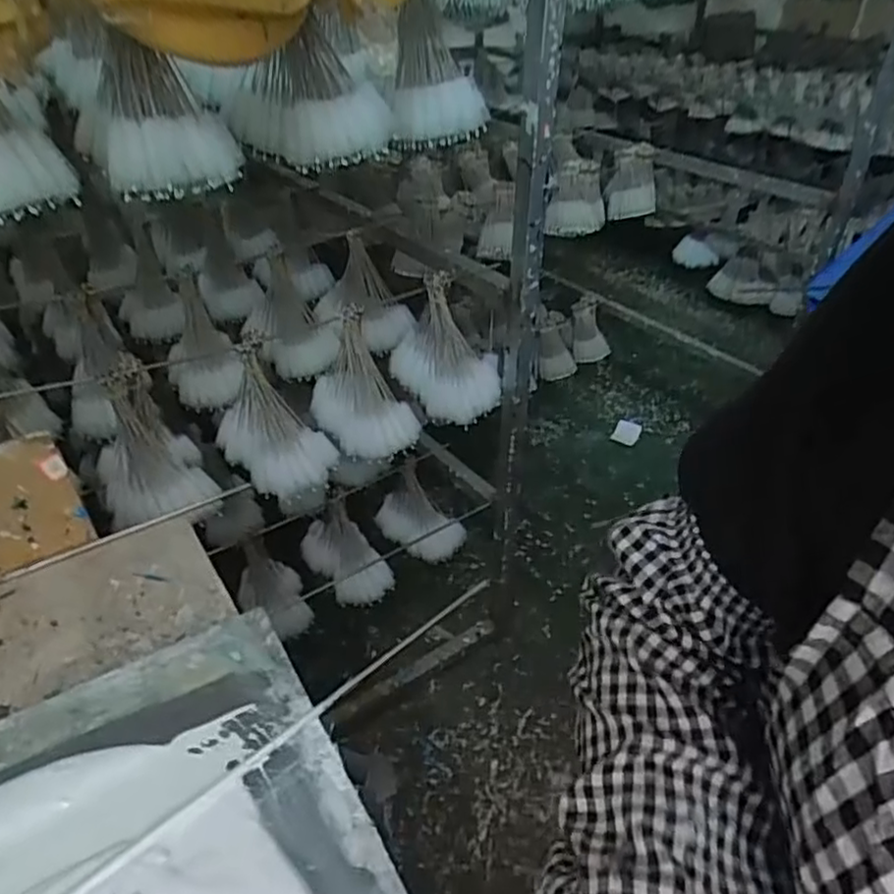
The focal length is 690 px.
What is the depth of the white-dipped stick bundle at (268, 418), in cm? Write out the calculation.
Endpoints: (237, 347), (329, 474)
Actual size: about 20.9 cm
Size in pixels = sqrt((329 - 237)^2 + (474 - 347)^2) = 157 px
Depth = focal length * actual size / size in pixels = 690 * 20.9 / 157 = 91.9 cm
